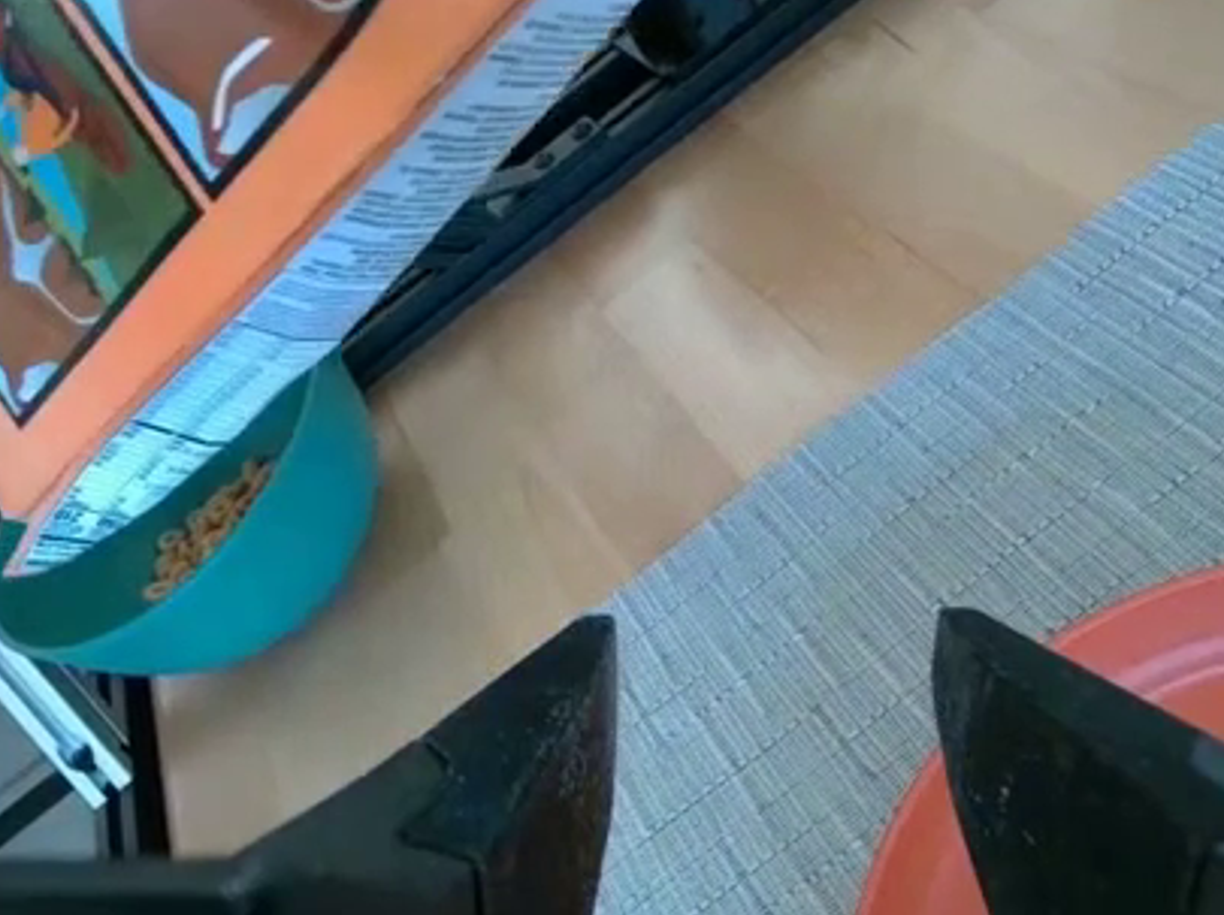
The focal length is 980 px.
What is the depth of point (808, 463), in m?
0.31
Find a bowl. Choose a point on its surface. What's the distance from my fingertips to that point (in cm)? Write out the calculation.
Where the fingertips would meet: pixel (774, 664), depth ~ 10.9 cm
Bowl: pixel (213, 563), depth ~ 30.7 cm
Ahead = object depth - fingertip depth = 30.7 - 10.9 = 19.8 cm
Right of the fingertips ~ -15.7 cm
Down from the fingertips ~ 0.2 cm
Total distance = sqrt(ahead**2 + right**2 + down**2) = sqrt(19.8**2 + (-15.7)**2 + 0.2**2) = 25.3 cm
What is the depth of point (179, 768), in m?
0.38
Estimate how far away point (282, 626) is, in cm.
34.4
